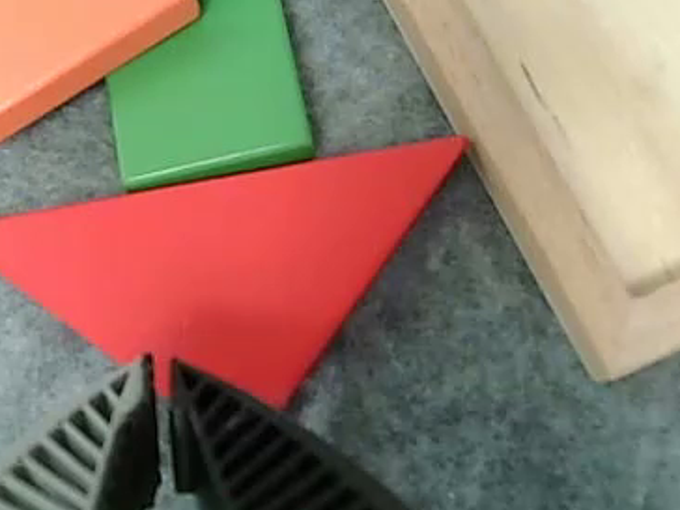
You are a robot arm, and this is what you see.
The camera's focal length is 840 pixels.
Which sits closer to the camera, the surface at (309, 492) or the surface at (234, 288), in this frame?

the surface at (309, 492)

The green square at pixel (212, 85) is less than 300 mm from camera, true?

yes

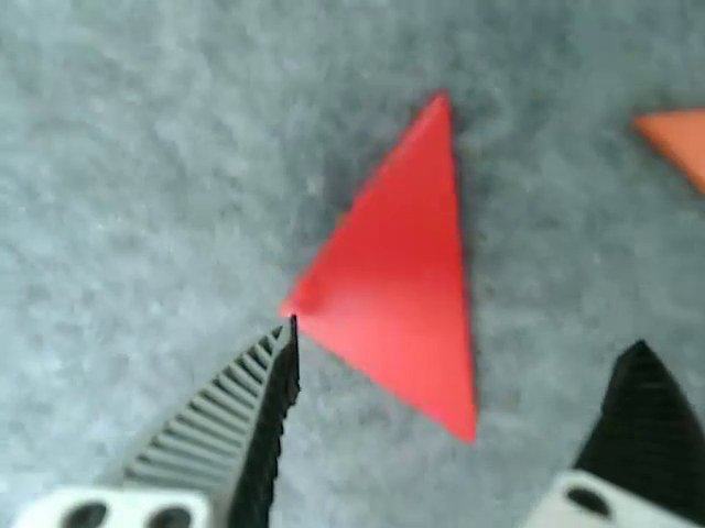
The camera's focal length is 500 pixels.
Which sits closer to the camera, the surface at (661, 311) or the surface at (372, 86), in this frame?

the surface at (372, 86)

The big red triangle at pixel (401, 275) is less than 65 mm from camera, true?

no

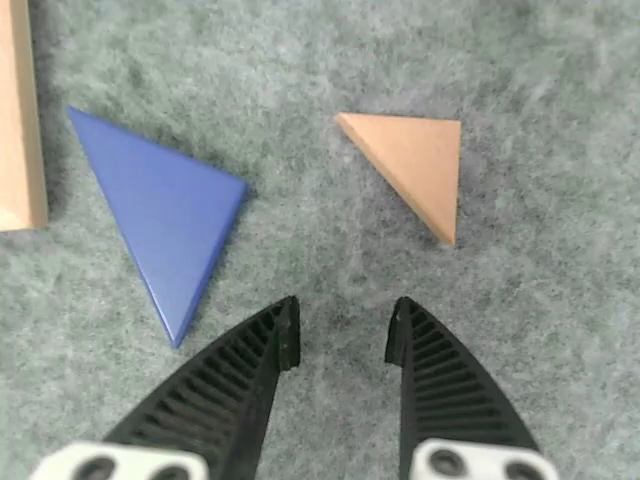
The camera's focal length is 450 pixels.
Which sits closer to the camera, the surface at (254, 427) or the tan triangle at pixel (416, 166), in this frame?

the surface at (254, 427)

The dark blue triangle at pixel (160, 206) is less than 50 mm from camera, true?

no

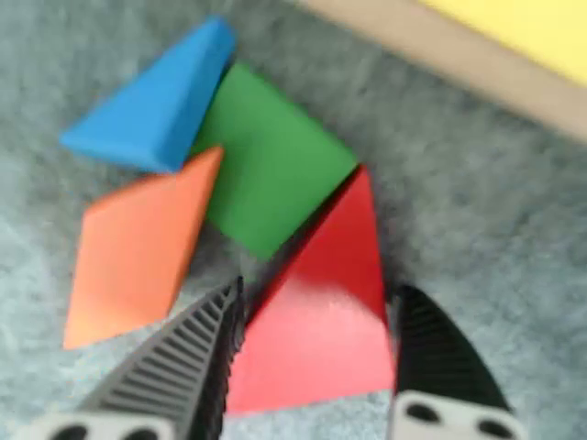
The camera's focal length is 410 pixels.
Which sits closer to the camera, the red triangle at pixel (321, 335) or the surface at (424, 371), in this frame?

the surface at (424, 371)

The surface at (207, 92) is less than 200 mm from camera, true?

yes

